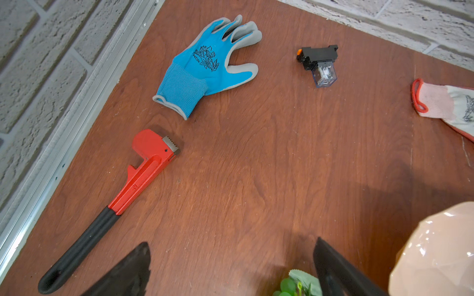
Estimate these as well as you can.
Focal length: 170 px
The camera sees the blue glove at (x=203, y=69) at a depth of 28.8 centimetres.
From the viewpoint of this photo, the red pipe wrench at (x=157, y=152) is 23.8 centimetres away.
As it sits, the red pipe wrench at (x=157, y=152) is 2.2 centimetres tall.
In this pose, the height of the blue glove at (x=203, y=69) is 3.0 centimetres.
